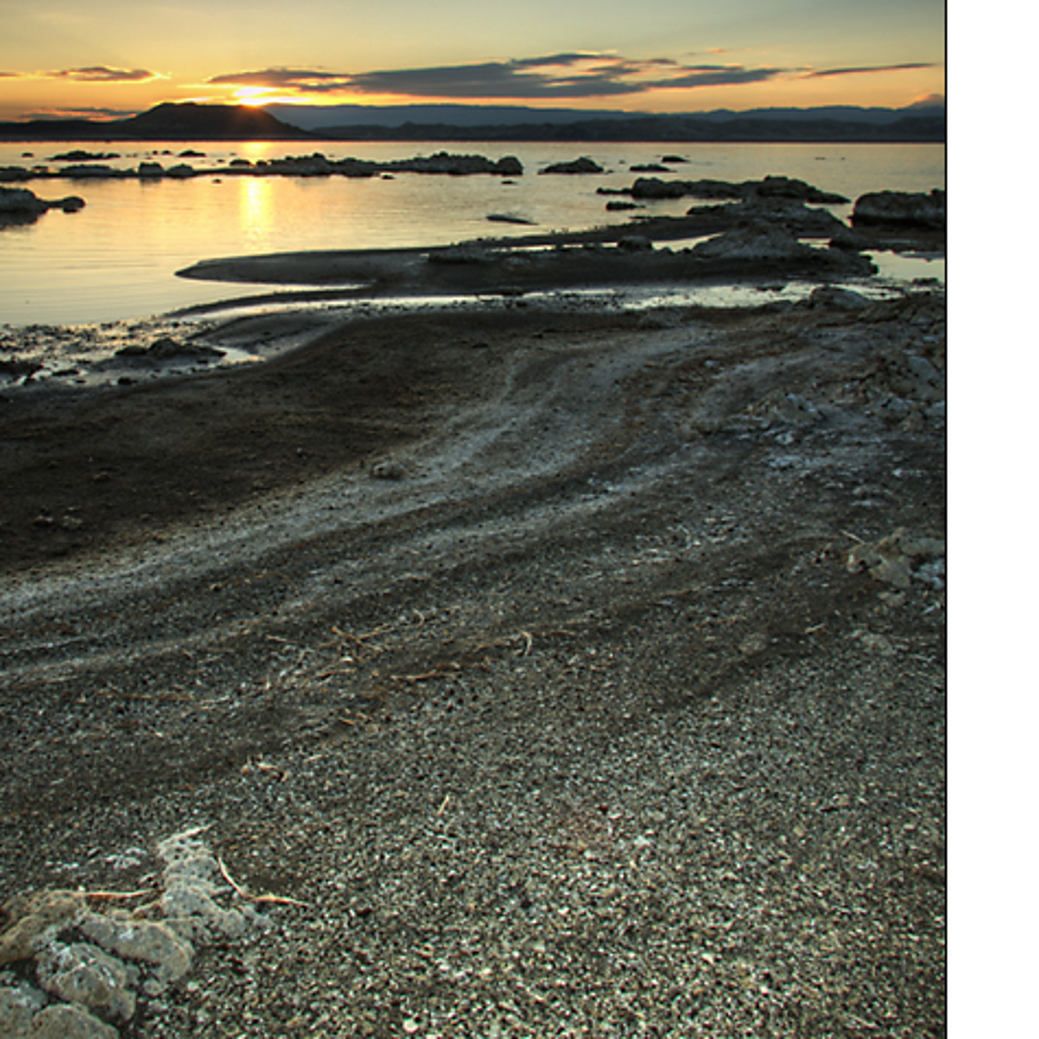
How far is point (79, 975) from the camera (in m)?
2.70
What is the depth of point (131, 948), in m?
2.87
